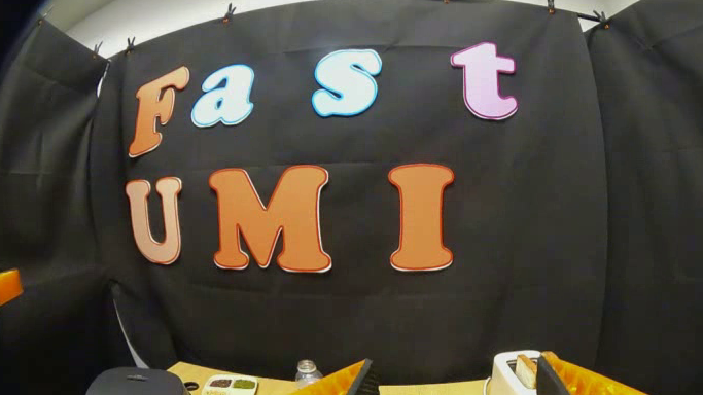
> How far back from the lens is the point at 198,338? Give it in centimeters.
94.4 centimeters
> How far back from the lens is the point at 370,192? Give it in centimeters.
87.4 centimeters
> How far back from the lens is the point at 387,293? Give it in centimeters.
84.9 centimeters
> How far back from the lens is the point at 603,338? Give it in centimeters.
68.4 centimeters
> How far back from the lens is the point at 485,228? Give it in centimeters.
81.3 centimeters
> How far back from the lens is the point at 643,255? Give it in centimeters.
59.8 centimeters
